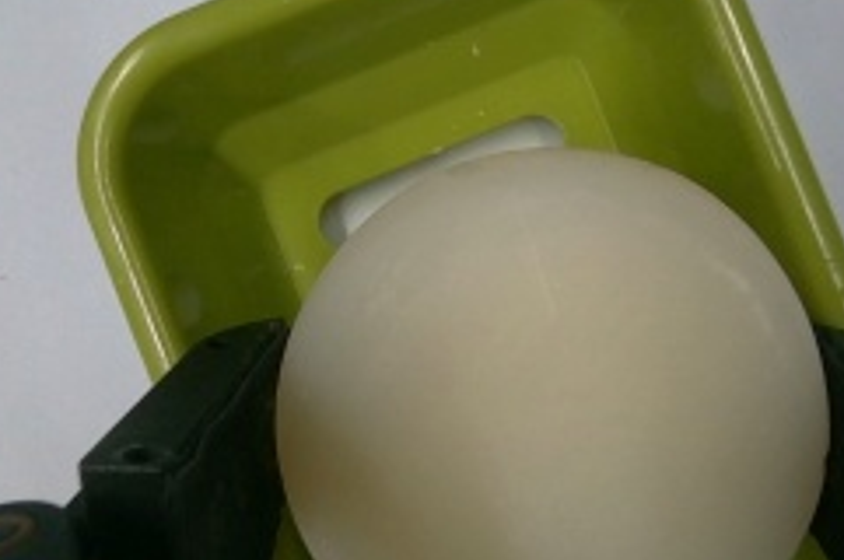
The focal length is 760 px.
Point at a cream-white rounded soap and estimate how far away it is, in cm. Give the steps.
Position in the image: (551, 418)
Edges: (278, 421), (824, 421)
Size in pixels = 824 - 278 = 546 px
Physical size ≈ 5.4 cm
Depth = focal length * physical size / size in pixels = 760 * 5.4 / 546 = 7.5 cm
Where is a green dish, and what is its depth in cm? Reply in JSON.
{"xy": [534, 5], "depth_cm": 11.8}
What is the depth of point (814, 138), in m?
0.134
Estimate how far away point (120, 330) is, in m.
0.141
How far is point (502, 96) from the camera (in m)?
0.125
